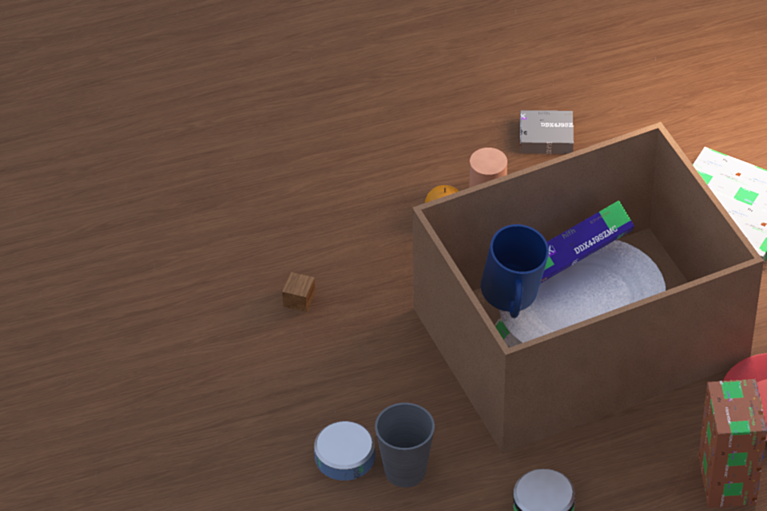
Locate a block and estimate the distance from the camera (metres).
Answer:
(299,291), 3.869 metres

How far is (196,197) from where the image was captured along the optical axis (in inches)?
159.28

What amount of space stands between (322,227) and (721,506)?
0.776m

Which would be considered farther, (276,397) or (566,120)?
(566,120)

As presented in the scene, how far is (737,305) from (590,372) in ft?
0.762

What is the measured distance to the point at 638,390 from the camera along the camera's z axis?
3.742 meters

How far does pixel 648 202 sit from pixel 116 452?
884 millimetres

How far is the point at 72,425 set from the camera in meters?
3.752

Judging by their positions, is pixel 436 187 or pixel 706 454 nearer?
pixel 706 454

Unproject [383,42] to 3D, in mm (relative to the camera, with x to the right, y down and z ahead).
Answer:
(1, -347, 4269)

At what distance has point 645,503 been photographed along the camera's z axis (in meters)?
3.645

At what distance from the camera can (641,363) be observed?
3697 mm

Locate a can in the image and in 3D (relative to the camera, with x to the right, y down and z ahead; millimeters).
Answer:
(344, 450), at (-54, 273, 3670)

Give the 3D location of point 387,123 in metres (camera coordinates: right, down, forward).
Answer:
(0.007, -0.209, 4.146)

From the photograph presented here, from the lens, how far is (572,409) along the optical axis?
12.151 ft

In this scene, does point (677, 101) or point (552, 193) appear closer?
point (552, 193)

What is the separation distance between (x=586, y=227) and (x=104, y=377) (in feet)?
2.401

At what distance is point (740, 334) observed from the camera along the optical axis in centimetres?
375.1

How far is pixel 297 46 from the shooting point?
426.6cm
